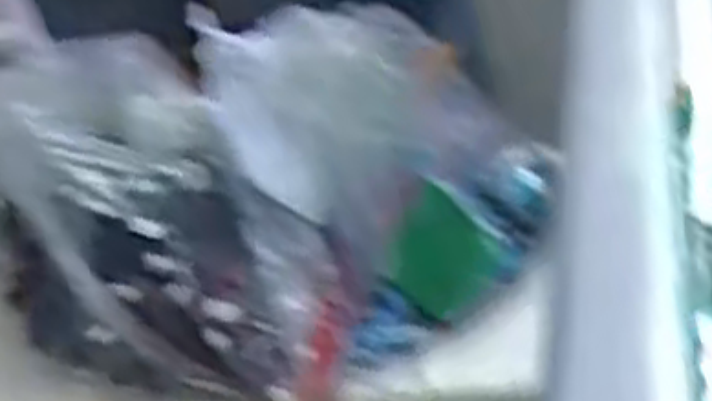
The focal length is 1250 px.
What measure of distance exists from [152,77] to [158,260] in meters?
0.118

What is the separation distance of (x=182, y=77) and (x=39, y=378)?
0.741 ft

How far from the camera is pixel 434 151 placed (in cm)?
89.0

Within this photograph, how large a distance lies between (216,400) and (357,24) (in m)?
0.259

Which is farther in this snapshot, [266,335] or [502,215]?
[502,215]

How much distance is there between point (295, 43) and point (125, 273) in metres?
0.190

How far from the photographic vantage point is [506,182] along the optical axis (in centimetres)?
90.4

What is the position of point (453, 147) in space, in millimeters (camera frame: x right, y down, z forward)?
(70, -38, 909)

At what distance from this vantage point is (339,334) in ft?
2.582

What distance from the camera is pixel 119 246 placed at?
2.539ft

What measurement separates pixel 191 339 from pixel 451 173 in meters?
0.234

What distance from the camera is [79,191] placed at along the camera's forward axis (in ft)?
2.583

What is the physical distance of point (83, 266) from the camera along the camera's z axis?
0.792m

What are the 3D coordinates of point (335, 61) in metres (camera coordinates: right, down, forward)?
(-0.013, -0.092, 0.843)

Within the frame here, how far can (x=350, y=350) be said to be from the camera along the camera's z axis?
792 mm

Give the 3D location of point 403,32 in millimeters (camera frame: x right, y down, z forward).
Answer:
(33, -114, 854)

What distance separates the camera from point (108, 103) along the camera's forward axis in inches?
31.73

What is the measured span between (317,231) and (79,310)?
155mm

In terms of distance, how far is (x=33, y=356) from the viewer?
2.874 feet

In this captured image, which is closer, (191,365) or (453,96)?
(191,365)

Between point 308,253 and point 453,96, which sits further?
point 453,96
